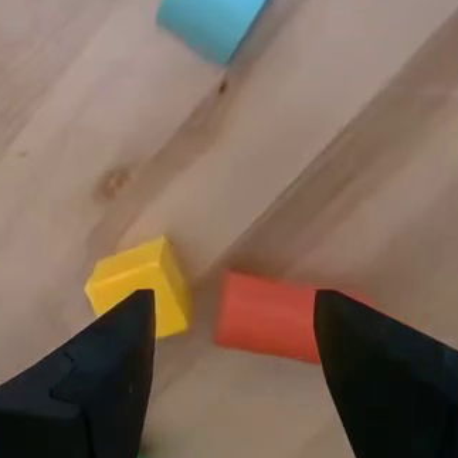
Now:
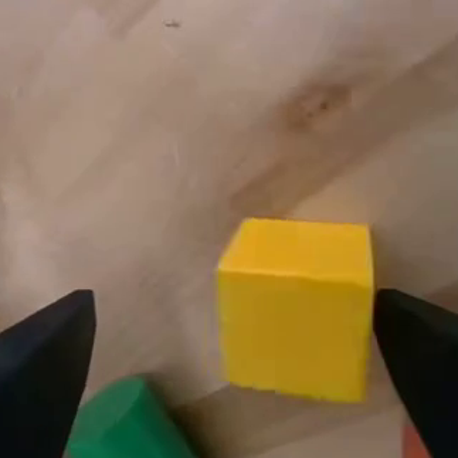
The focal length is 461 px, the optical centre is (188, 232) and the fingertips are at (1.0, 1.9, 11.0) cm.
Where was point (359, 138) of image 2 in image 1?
[142, 194]
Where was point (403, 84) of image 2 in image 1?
[154, 163]
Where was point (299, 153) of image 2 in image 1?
[113, 210]
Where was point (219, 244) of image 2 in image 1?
[83, 275]
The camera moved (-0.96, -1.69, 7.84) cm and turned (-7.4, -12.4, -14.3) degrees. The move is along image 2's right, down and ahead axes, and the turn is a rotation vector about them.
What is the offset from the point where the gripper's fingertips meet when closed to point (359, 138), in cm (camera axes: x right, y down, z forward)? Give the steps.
In image 1: (142, 194)
Lens distortion: small
With the camera's turn undone = (142, 194) rotated by (7.4, 12.4, 14.3) degrees = (260, 135)
Disparity in x = 260 - 359 = -99 px
Pixels from centre = 260 - 188 = 72 px
Depth = (focal length * move right - pixels from centre * move ahead) / disparity = (461 * (-0.96) - 72 * 7.84) / (-99) = (-442.56 - 564.48) / (-99) = -1007.04 / (-99) = 10.2 cm
Right of the camera = (x - centre x) * depth / focal length = (359 - 188) * 10.2 / 461 = 3.8 cm
Down from the camera = (y - centre y) * depth / focal length = (138 - 232) * 10.2 / 461 = -2.1 cm
From the fingertips = (right, down, depth) - fingertips = (3.8, -2.1, 10.2) - (1.0, 1.9, 11.0) = (2.8, -4.0, -0.8) cm
If I closed now, would that point be between the fingertips? no
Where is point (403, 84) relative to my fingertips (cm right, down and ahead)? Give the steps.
In image 1: (154, 163)
Lens distortion: small
With the camera's turn undone = (154, 163) rotated by (7.4, 12.4, 14.3) degrees = (280, 106)
Disparity in x = 280 - 403 = -123 px
Pixels from centre = 280 - 188 = 92 px
Depth = (focal length * move right - pixels from centre * move ahead) / disparity = (461 * (-0.96) - 92 * 7.84) / (-123) = (-442.56 - 721.28) / (-123) = -1163.84 / (-123) = 9.5 cm
Right of the camera = (x - centre x) * depth / focal length = (403 - 188) * 9.5 / 461 = 4.4 cm
Down from the camera = (y - centre y) * depth / focal length = (84 - 232) * 9.5 / 461 = -3.0 cm
From the fingertips = (right, down, depth) - fingertips = (4.4, -3.0, 9.5) - (1.0, 1.9, 11.0) = (3.4, -4.9, -1.5) cm
If I closed now, would that point be between the fingertips? no
